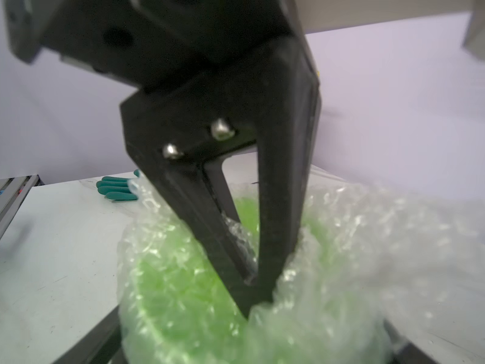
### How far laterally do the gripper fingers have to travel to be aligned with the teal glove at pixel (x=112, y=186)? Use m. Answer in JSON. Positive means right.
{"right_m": -0.264}

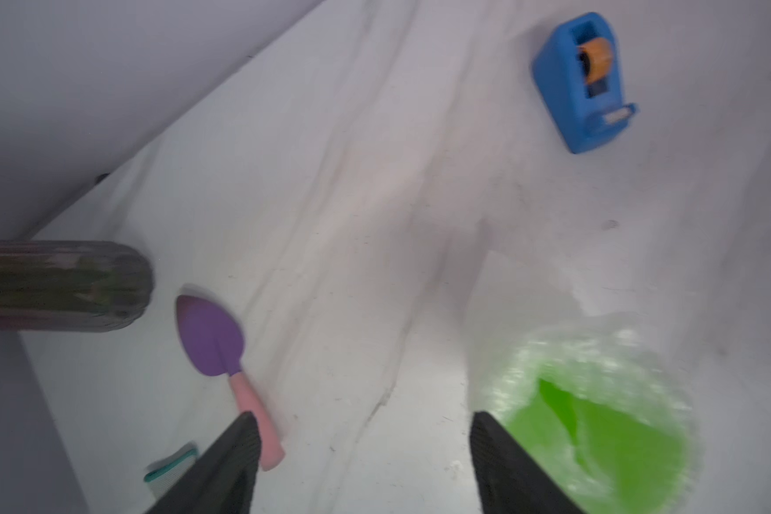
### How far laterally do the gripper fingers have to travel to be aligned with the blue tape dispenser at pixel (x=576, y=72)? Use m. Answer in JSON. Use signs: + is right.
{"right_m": 0.207}

